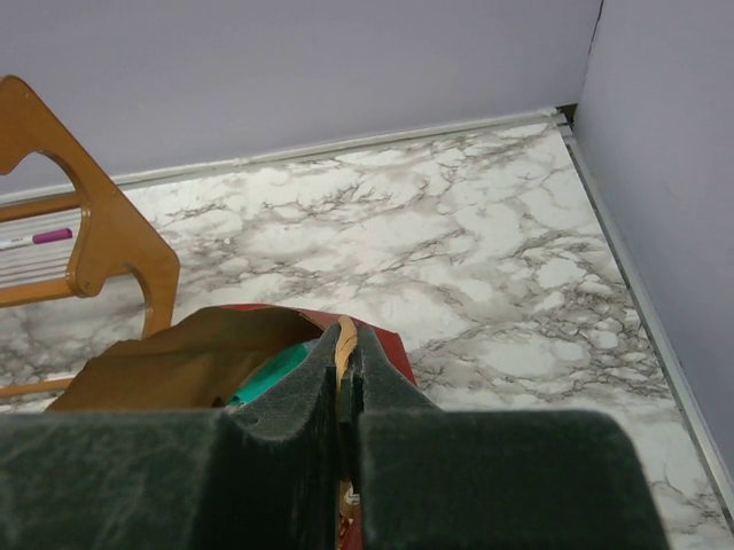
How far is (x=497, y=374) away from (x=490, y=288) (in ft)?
0.361

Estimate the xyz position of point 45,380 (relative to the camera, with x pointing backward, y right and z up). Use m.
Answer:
(-0.580, -0.421, -0.135)

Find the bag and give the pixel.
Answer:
(184, 354)

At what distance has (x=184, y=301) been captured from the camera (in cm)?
61.5

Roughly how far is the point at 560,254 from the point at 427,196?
0.652ft

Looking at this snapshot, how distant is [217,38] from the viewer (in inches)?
23.56

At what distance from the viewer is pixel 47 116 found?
43.0cm

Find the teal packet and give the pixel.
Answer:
[275,372]

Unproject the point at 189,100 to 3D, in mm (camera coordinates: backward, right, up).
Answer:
(-675, -270, 267)

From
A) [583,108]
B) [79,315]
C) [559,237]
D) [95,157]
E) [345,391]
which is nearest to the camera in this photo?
[345,391]

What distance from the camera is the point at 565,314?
520 millimetres

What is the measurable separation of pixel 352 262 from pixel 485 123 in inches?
12.81

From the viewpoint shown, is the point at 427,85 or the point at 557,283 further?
the point at 427,85

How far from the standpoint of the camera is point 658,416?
1.469 ft

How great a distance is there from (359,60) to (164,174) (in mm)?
384

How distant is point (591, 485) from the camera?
0.031 m

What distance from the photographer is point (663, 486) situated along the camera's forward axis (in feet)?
1.363

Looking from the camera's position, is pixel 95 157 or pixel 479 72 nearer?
pixel 479 72

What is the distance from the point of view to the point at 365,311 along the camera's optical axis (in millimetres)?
564
